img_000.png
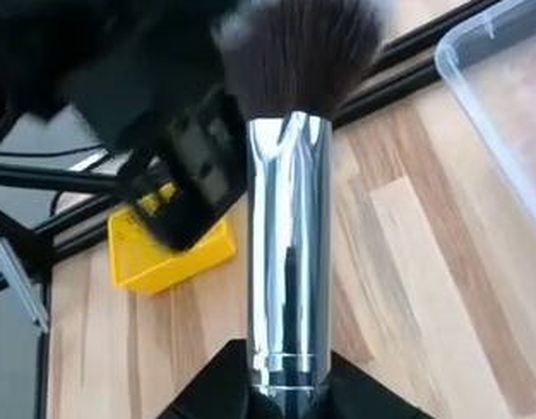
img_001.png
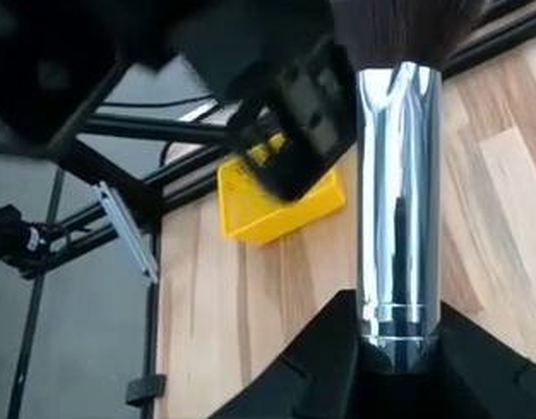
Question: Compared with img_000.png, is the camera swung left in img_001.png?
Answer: Yes

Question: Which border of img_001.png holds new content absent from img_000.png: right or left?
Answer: Left

